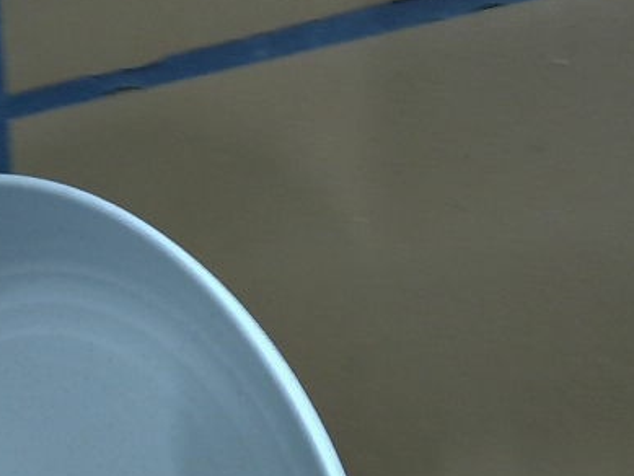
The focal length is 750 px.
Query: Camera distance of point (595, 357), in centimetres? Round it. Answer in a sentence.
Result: Along the camera's viewing axis, point (595, 357) is 22 centimetres out.
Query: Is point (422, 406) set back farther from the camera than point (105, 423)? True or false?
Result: true
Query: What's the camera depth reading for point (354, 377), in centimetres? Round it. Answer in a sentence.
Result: The estimated depth of point (354, 377) from the camera is 24 centimetres.
